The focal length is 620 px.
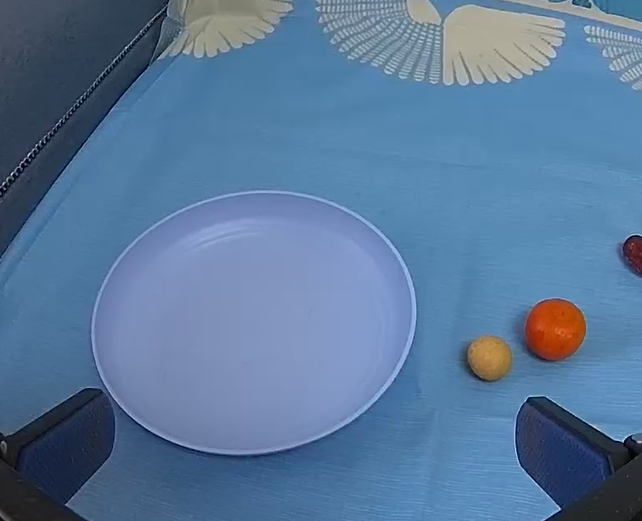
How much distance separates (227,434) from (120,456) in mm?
65

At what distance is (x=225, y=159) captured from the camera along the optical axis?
508mm

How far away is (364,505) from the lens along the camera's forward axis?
1.023ft

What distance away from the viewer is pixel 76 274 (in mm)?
424

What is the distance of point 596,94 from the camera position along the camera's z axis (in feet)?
1.771

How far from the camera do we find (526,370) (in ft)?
1.189

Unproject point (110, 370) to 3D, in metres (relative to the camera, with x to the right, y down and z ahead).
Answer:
(-0.126, 0.066, 0.355)

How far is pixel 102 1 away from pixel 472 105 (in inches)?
14.37

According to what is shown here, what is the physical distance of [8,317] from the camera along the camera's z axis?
15.53 inches

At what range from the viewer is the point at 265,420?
13.59 inches

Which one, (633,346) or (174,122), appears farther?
(174,122)

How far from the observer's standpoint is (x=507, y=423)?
339 millimetres

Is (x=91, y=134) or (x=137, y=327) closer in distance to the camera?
(x=137, y=327)

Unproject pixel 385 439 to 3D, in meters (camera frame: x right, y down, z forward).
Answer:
(0.036, 0.100, 0.336)

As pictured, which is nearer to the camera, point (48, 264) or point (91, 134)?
point (48, 264)

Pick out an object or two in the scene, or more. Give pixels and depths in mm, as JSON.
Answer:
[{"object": "orange", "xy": [556, 329], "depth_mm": 354}, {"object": "yellowish ball", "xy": [489, 358], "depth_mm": 352}, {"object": "pale blue plate", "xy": [253, 332], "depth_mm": 388}]

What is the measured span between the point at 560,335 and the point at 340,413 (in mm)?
139

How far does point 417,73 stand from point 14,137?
372mm
